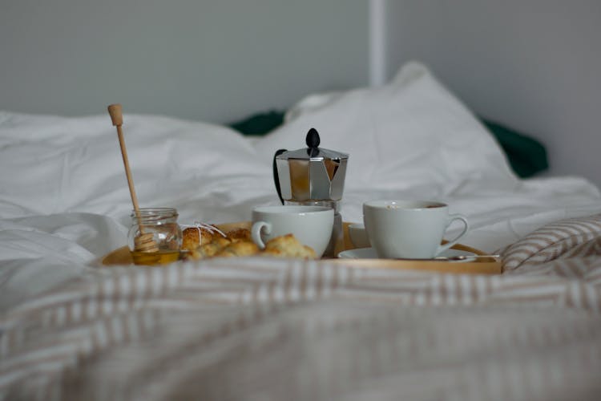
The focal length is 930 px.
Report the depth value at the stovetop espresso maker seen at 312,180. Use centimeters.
about 114.6 cm
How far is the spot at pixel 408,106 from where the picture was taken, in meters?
about 1.916 m
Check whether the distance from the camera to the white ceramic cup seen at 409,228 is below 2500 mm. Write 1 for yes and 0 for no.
1
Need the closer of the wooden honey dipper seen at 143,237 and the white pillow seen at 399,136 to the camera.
the wooden honey dipper
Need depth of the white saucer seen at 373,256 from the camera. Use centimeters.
about 107.0 cm
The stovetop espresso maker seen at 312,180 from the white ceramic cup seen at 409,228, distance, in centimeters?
about 17.8 cm
